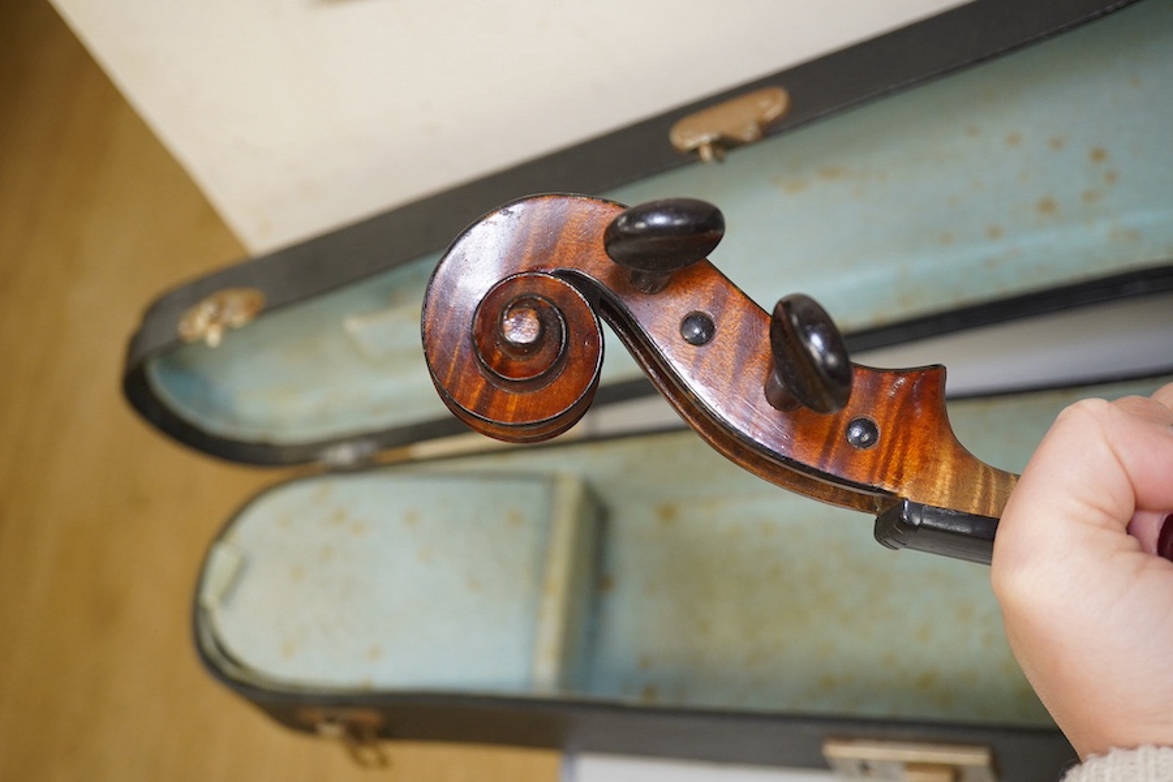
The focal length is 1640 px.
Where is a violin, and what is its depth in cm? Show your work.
Location: (694, 361)
Opposite edges: (443, 257), (1006, 497)
Size in the image = √((1006 − 443)² + (497 − 257)²) = 612 px
Real size ≈ 13.7 cm
Depth = focal length × real size ÷ size in the image = 1640 × 13.7 ÷ 612 = 36.7 cm
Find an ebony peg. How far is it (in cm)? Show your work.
Location: (662, 239)
Opposite edges: (610, 257), (724, 217)
Size in the image = √((724 − 610)² + (257 − 217)²) = 121 px
Real size ≈ 2.4 cm
Depth = focal length × real size ÷ size in the image = 1640 × 2.4 ÷ 121 = 32.5 cm
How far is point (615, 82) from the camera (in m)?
0.547
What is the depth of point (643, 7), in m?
0.520
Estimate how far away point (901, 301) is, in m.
0.547
